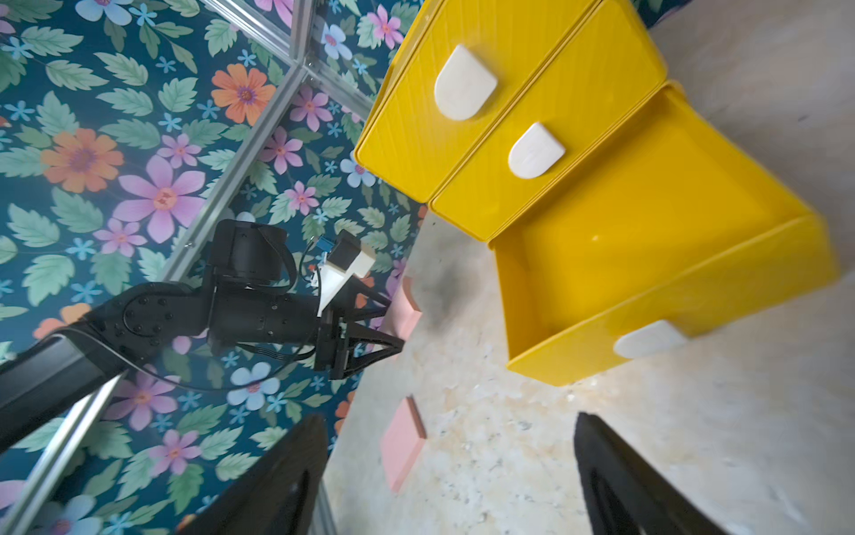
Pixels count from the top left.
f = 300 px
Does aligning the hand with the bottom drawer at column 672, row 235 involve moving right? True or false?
true
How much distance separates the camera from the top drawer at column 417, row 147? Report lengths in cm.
approximately 24 cm
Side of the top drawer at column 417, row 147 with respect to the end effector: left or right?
left
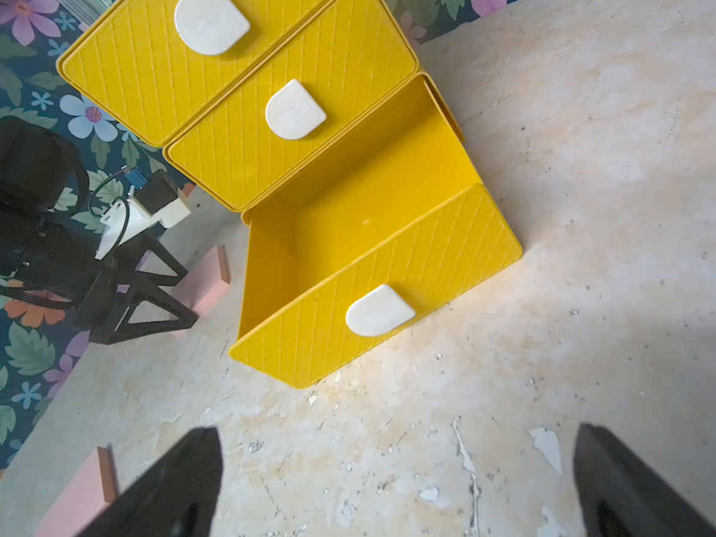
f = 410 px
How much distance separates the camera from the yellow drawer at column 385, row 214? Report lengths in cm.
approximately 35 cm
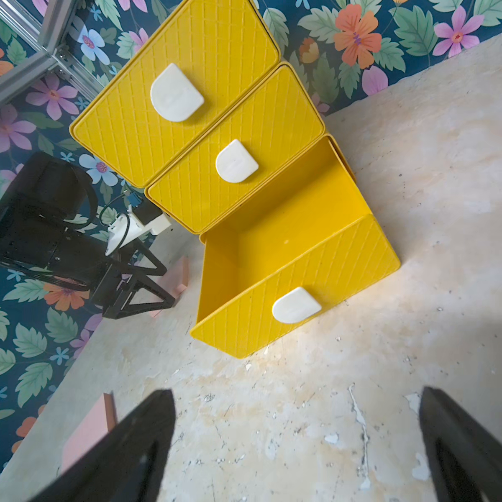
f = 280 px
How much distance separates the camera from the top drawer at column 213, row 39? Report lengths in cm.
approximately 23 cm
